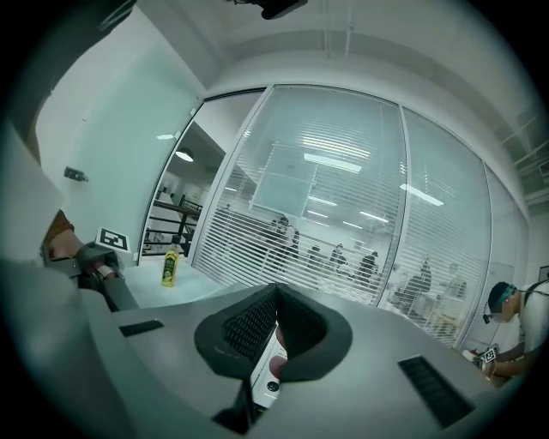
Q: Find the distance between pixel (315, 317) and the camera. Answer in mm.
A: 65 millimetres
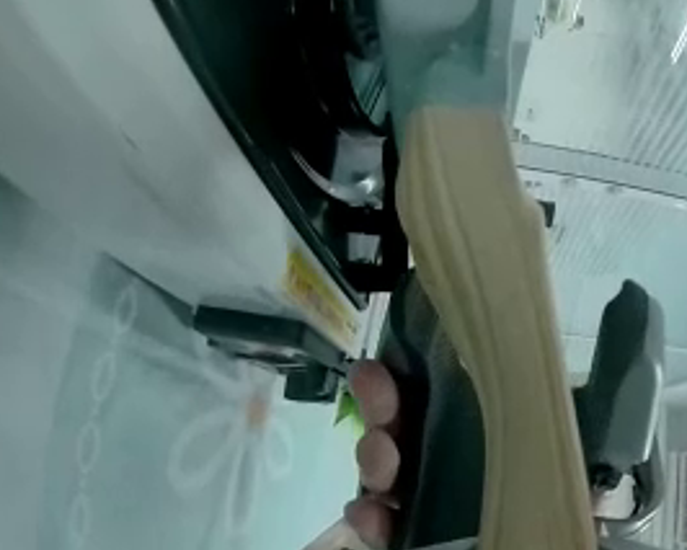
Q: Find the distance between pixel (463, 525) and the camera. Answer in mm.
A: 112 millimetres
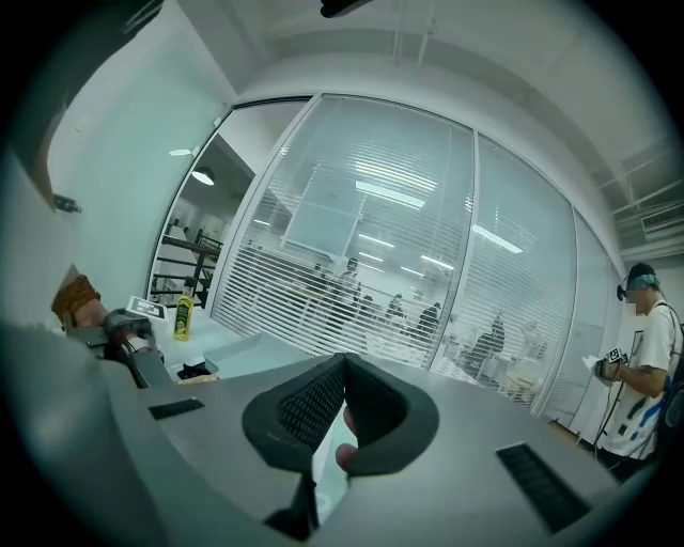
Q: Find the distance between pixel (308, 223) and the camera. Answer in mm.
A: 709 millimetres
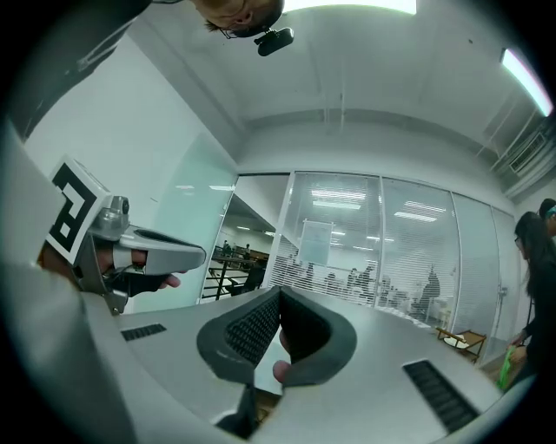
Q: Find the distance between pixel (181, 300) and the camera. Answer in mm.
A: 1272 millimetres
